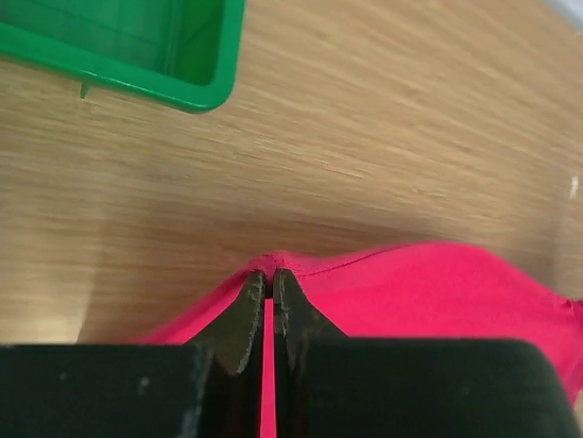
[INFO] range to point <352, 149>: 0.329 meters.
[INFO] distance from camera to point <577, 298>: 0.544 meters.
[INFO] more distant of point <204, 6> / point <302, 306>: Point <204, 6>.
[INFO] 3D dist point <302, 306> to point <195, 252>: 0.167 meters.
[INFO] point-to-point distance point <104, 183>–point <281, 189>: 0.117 meters.
